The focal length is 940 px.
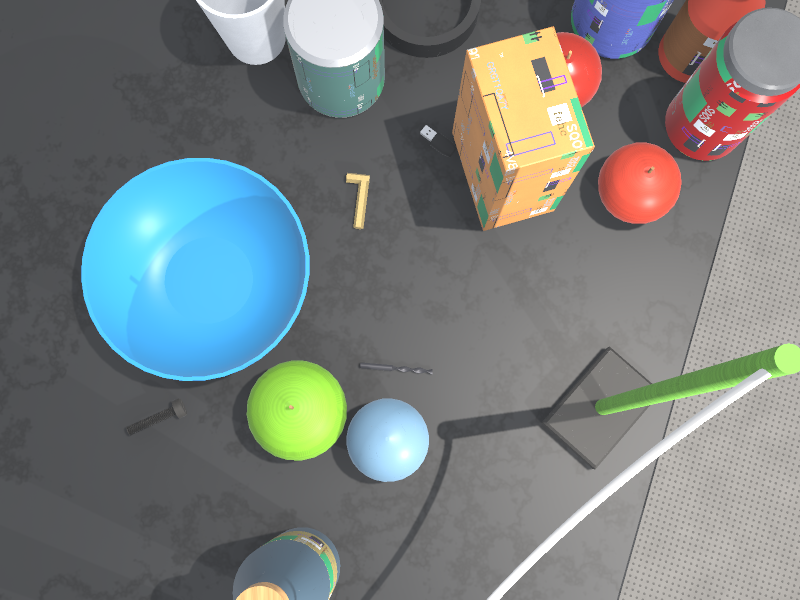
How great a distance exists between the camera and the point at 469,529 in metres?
0.73

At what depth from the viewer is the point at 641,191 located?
72.1 cm

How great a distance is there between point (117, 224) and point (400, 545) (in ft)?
1.10

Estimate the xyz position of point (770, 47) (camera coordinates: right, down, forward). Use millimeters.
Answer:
(253, -172, 639)

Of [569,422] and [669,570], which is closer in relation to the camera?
[569,422]

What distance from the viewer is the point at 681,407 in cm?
169.6

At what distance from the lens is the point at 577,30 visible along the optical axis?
2.583 ft

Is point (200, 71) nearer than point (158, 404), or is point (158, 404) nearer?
point (158, 404)

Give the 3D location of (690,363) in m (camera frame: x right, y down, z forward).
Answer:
(0.530, 0.116, 1.709)

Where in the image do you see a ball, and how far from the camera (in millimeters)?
[387, 440], 681 millimeters

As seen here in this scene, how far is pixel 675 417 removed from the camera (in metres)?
1.69

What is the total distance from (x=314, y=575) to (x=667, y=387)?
0.24 meters

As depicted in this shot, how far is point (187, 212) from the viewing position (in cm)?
76.1

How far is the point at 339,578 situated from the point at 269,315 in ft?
0.70

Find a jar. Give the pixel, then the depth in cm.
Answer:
(737,85), 65.2 cm

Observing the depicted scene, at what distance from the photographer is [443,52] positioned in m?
0.79

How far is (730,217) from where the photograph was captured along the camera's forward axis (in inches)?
69.15

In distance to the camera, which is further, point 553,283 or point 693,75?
point 553,283

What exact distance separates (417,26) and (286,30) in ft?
0.51
